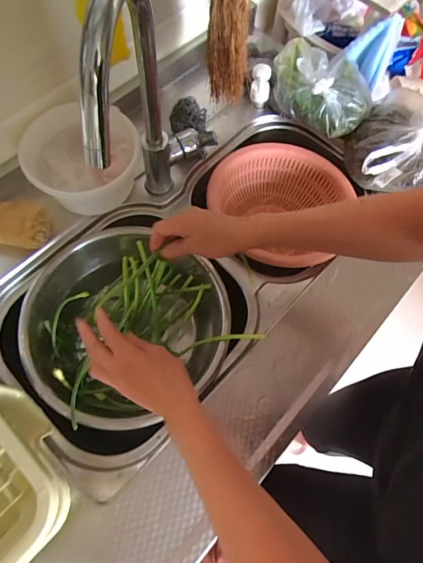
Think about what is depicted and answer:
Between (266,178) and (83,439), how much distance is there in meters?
0.556

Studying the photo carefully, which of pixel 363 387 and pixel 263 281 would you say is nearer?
pixel 263 281

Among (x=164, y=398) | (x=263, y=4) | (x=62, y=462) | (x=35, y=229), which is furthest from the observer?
(x=263, y=4)

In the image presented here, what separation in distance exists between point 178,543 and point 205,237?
37.2cm

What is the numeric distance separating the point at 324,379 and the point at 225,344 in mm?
151

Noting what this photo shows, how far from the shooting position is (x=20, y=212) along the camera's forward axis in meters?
0.527

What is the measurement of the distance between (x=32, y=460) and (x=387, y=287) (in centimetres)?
54.4

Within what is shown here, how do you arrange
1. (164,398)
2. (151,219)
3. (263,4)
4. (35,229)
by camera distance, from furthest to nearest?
(263,4) → (151,219) → (35,229) → (164,398)

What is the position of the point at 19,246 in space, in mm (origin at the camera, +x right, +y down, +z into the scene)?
(-289, -53, 546)

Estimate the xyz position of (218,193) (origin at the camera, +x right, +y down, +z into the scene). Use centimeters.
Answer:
(1.4, -16.9, 69.6)

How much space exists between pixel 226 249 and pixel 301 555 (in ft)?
0.988

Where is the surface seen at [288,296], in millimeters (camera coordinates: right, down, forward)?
(121, 24, 574)

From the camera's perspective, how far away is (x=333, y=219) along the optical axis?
0.399 meters

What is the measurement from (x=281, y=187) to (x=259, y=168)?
0.064 m

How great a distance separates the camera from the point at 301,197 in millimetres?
735

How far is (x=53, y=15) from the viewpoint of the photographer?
0.459m

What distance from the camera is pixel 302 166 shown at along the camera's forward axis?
70.0cm

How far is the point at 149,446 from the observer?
1.620ft

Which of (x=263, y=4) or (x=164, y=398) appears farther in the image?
(x=263, y=4)

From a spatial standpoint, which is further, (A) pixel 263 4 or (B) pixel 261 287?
(A) pixel 263 4

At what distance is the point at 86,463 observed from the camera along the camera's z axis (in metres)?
0.480

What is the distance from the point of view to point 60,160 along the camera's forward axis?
54.3cm

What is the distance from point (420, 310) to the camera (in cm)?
56.2
